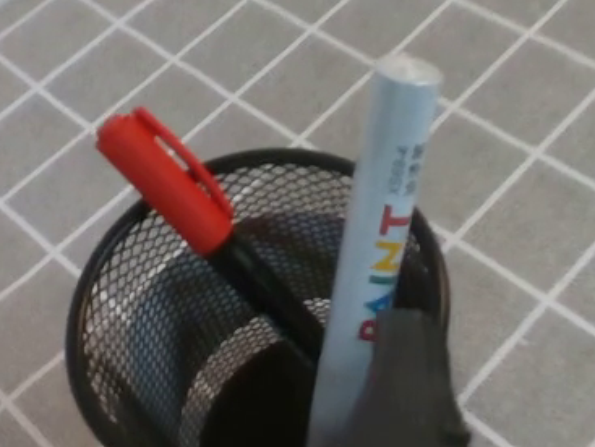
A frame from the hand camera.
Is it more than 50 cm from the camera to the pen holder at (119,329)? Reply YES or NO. NO
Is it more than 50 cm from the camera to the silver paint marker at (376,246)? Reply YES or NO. NO
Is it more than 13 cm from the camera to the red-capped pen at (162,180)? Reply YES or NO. YES
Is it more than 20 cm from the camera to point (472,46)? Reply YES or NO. YES
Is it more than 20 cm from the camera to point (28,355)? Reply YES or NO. YES
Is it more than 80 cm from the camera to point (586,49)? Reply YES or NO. NO
